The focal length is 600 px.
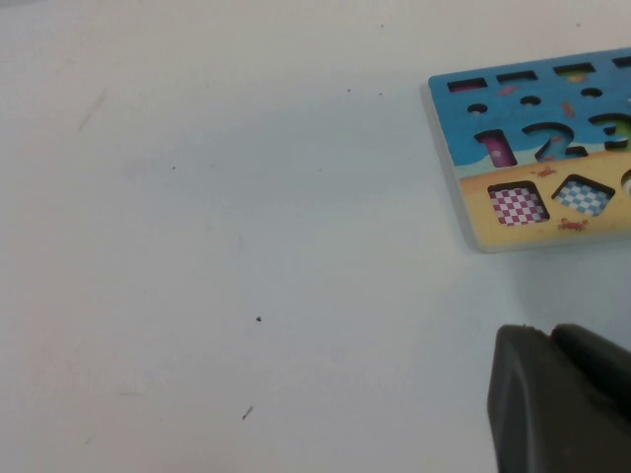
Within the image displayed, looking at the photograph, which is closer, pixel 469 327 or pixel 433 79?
pixel 469 327

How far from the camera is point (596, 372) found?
3.73 inches

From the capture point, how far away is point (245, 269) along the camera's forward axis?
13.43 inches

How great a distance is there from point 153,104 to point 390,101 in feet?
0.614

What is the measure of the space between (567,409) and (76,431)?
259 millimetres

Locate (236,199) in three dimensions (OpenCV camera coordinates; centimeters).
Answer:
(-5.3, -2.8, 38.7)

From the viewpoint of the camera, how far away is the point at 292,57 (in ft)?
1.641

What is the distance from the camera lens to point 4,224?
40.5 centimetres

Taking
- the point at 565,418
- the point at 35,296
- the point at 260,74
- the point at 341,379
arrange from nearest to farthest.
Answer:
the point at 565,418, the point at 341,379, the point at 35,296, the point at 260,74

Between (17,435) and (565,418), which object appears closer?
(565,418)

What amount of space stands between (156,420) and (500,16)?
41.7 cm

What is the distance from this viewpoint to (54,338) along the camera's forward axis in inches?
12.94

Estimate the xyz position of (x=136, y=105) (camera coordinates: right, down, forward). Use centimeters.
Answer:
(-14.4, -10.8, 47.9)

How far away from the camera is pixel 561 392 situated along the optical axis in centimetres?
8.9

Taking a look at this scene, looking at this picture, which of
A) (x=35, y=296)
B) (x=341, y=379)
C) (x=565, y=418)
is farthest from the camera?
(x=35, y=296)

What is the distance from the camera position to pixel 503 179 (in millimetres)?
349

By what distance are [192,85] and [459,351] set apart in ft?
1.063

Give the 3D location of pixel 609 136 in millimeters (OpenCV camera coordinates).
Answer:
(174, -63, 362)

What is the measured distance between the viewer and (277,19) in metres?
0.545

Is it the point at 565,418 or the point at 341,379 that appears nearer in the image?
the point at 565,418

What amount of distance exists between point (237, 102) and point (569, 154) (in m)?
0.244

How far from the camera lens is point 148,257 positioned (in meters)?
0.361
